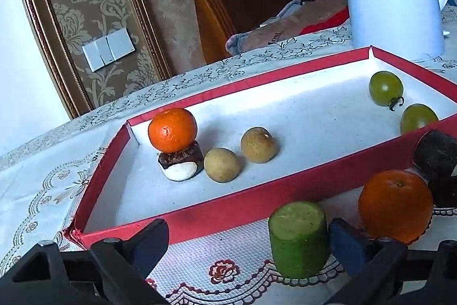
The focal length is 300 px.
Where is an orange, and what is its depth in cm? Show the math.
Position in the image: (174, 127)
Edge pixels: (150, 140), (195, 120)
Apparent span = sqrt((195 - 150)^2 + (140 - 120)^2) = 49 px
Physical span ≈ 4.2 cm
Distance from the camera = focal length * physical span / apparent span = 300 * 4.2 / 49 = 25.7 cm
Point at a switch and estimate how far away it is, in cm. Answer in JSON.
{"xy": [120, 45], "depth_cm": 90.1}
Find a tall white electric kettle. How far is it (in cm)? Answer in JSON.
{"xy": [395, 3], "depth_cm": 34.0}
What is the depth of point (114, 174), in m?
0.28
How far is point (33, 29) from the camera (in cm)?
65.3
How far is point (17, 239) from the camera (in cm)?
25.1
